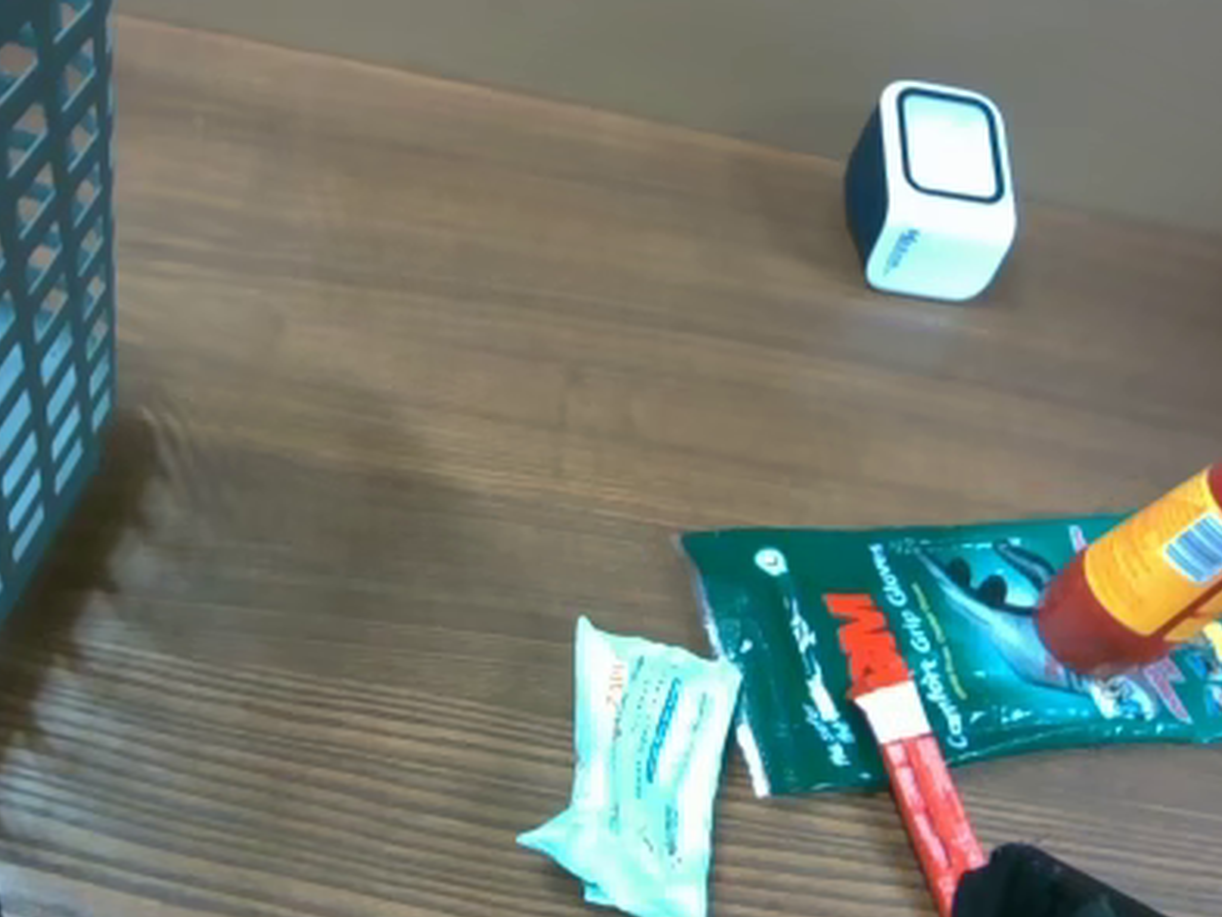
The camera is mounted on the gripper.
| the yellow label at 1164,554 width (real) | 4.0 cm |
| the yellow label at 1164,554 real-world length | 6.4 cm |
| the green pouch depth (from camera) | 51.8 cm |
